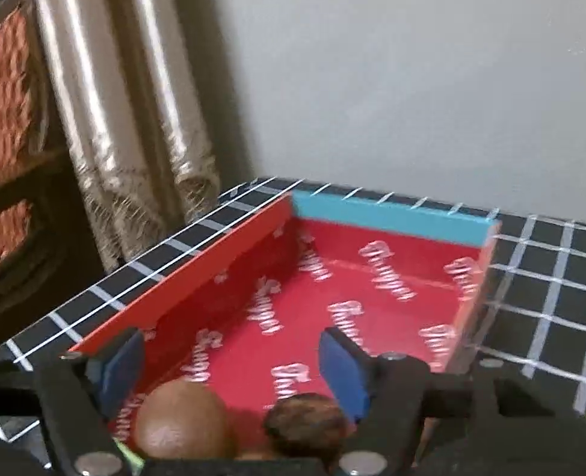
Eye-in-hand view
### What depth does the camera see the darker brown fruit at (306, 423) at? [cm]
around 19.8 centimetres

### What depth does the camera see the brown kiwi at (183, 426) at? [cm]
around 19.0 centimetres

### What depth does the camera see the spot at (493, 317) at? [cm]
around 28.5 centimetres

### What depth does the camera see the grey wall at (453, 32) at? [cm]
around 39.8 centimetres

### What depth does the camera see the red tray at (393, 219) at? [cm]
around 32.4 centimetres

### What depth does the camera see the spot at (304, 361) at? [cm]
around 27.4 centimetres

